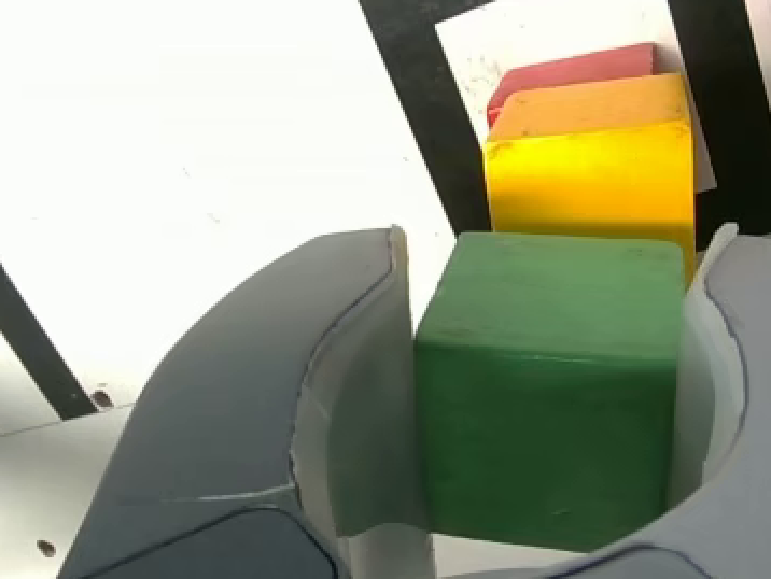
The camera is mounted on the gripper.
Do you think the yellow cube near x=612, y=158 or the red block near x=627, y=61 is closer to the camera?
The yellow cube.
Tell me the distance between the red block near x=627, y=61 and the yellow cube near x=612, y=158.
7.3 cm.
